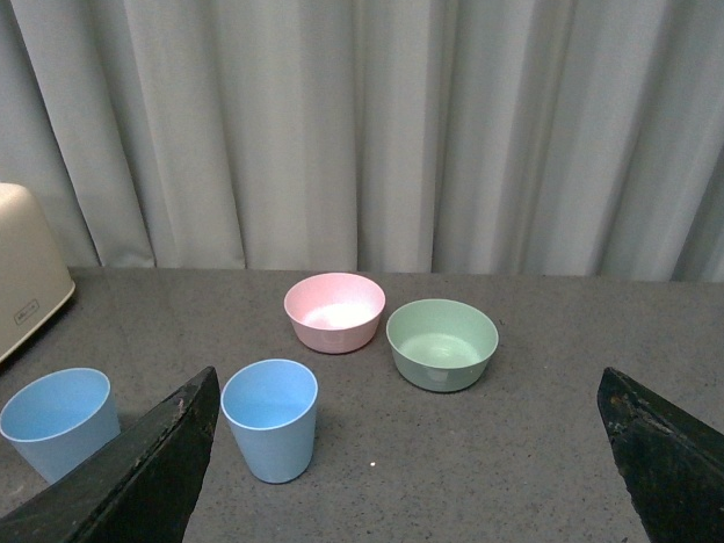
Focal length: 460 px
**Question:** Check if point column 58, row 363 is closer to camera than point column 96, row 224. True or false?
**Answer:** True.

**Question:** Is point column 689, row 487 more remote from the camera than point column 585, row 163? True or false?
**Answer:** False.

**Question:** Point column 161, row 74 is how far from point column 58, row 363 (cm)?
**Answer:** 35.5

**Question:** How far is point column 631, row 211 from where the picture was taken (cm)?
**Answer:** 67.5

